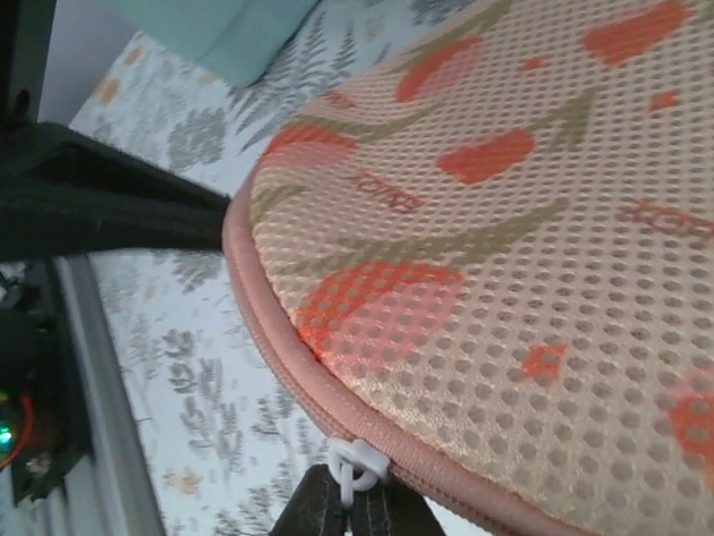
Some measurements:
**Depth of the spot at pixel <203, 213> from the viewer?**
13.6 cm

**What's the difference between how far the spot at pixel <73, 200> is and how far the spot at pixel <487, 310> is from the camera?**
3.2 cm

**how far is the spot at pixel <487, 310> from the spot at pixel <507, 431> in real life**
2.0 cm

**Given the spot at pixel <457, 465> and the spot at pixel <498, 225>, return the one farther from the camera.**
the spot at pixel <498, 225>

